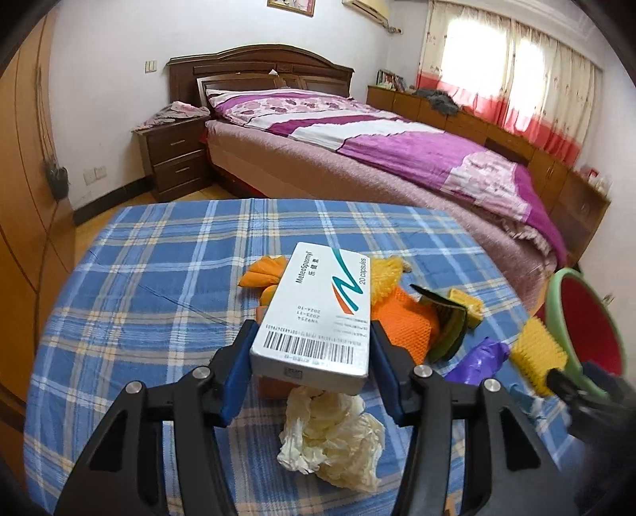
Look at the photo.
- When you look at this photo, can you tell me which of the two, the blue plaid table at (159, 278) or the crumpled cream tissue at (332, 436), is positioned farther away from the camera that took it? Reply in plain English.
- From the camera's viewpoint, the farther of the blue plaid table at (159, 278) and the crumpled cream tissue at (332, 436) is the blue plaid table.
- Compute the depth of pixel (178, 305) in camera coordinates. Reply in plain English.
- Pixel (178, 305) sits 0.190 m from the camera.
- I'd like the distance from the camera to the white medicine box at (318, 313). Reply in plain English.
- Relative to the camera, the white medicine box at (318, 313) sits at a depth of 0.111 m.
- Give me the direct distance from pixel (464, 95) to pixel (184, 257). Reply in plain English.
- The 3D distance between pixel (464, 95) and pixel (184, 257) comes to 3.567 m.
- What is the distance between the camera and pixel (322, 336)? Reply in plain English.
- From the look of it, pixel (322, 336) is 0.101 m from the camera.
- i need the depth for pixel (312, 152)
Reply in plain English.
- Measured from the camera, pixel (312, 152) is 0.891 m away.
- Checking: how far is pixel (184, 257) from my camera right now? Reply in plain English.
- Pixel (184, 257) is at a depth of 0.235 m.
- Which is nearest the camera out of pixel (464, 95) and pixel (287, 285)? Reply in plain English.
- Comparing pixel (464, 95) and pixel (287, 285), the smaller distance from the camera belongs to pixel (287, 285).
